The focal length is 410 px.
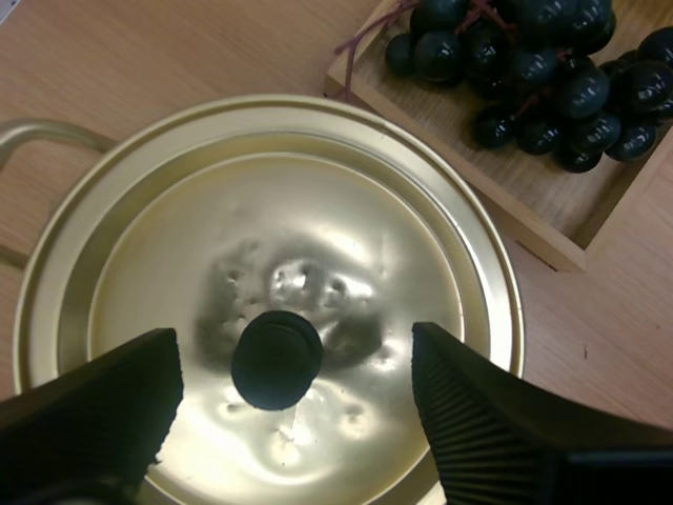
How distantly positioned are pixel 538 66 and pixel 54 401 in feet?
0.623

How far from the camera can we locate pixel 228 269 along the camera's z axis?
0.452 ft

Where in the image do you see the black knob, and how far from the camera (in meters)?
(276, 359), 0.117 meters

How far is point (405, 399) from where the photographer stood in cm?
14.3

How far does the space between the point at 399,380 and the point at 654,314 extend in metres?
0.179

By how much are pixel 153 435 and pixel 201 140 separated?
0.287 feet

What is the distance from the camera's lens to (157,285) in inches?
5.40

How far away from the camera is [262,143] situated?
0.454 ft

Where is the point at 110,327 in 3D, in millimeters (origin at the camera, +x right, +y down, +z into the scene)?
(-78, 26, 136)

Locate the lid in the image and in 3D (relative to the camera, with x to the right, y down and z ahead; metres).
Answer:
(348,221), at (0.002, -0.010, 0.142)

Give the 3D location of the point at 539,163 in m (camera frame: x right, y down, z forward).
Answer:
(0.103, -0.046, 0.215)

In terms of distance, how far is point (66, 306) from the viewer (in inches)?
5.13

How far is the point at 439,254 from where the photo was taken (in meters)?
0.146

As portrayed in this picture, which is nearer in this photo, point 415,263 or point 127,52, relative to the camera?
point 415,263

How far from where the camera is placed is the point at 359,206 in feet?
0.469

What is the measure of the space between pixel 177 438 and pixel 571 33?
21.3 centimetres

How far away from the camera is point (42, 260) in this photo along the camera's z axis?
0.127 m

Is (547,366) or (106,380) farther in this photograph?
(547,366)

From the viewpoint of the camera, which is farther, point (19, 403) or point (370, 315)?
point (370, 315)
